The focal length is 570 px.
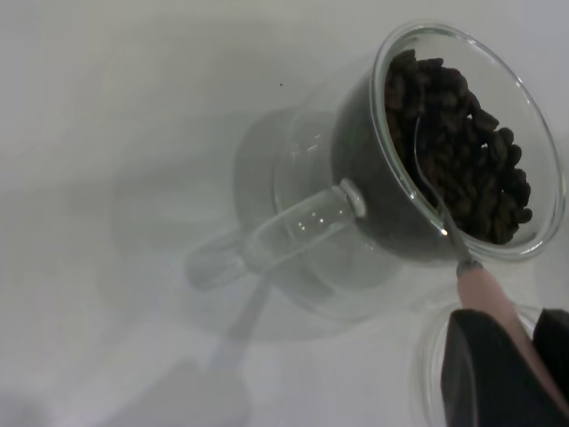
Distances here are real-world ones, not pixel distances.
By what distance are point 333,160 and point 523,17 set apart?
0.889ft

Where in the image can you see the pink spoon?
(486, 289)

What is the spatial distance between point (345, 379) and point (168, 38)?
0.160 meters

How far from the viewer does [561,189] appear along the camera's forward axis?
0.700 ft

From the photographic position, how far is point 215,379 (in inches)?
7.98

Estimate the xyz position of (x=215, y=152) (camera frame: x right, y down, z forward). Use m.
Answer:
(-0.028, -0.025, 0.236)

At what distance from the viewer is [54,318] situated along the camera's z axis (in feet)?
0.603

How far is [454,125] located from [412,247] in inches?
2.00

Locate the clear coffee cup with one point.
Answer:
(312, 225)

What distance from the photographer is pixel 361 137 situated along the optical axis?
186 millimetres

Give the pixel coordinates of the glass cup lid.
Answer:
(426, 366)

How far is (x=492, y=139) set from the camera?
0.220 metres

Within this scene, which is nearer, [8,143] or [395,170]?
[395,170]

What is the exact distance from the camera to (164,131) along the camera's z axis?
22.8 cm

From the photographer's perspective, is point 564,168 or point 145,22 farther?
point 564,168

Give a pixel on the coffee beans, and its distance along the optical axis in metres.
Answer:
(474, 155), 0.213 metres

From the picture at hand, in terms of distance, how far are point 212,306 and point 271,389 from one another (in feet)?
0.124

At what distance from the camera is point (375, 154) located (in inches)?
7.03

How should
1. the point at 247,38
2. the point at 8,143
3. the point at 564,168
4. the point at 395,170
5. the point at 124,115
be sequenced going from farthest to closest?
the point at 564,168
the point at 247,38
the point at 124,115
the point at 8,143
the point at 395,170

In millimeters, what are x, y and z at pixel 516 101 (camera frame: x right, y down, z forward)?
(90, -43, 225)

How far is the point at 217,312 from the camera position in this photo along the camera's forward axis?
212mm
